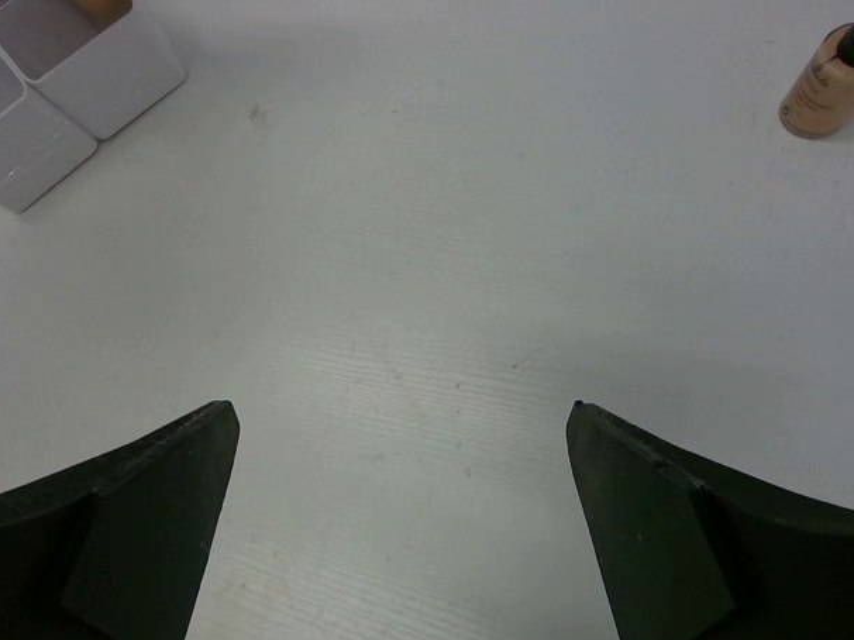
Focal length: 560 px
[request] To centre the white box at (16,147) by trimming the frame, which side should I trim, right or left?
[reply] right
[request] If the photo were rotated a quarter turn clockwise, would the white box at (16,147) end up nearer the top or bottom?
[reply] top
